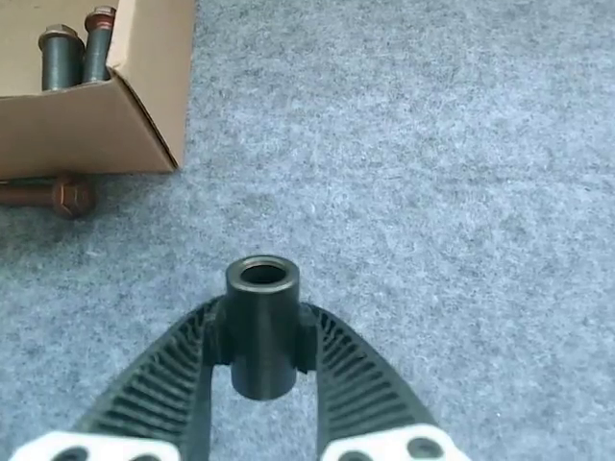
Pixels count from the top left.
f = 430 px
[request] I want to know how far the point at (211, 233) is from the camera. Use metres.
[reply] About 0.188 metres.
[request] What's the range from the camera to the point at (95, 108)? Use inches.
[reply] About 6.0 inches.
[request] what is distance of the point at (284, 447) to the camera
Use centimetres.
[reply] About 15.5 centimetres.
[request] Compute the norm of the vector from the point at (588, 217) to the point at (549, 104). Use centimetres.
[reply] About 5.8 centimetres.
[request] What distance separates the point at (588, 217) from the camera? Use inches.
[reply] About 7.1 inches.
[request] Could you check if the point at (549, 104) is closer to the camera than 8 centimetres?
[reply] No.
